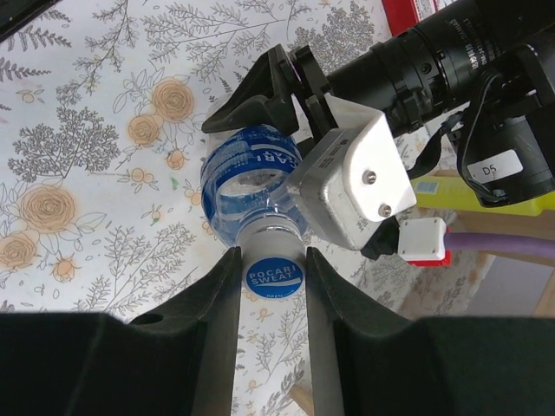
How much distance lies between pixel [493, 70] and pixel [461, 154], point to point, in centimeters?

Approximately 4.5 centimeters.

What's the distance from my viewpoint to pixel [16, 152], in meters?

Close to 0.273 meters.

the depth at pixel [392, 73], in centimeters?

About 19.1 centimeters from the camera.

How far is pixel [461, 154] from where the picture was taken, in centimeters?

The camera is 19.1 centimeters from pixel [461, 154].

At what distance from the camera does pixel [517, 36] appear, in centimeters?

Close to 16.6 centimeters.

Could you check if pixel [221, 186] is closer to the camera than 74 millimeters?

No

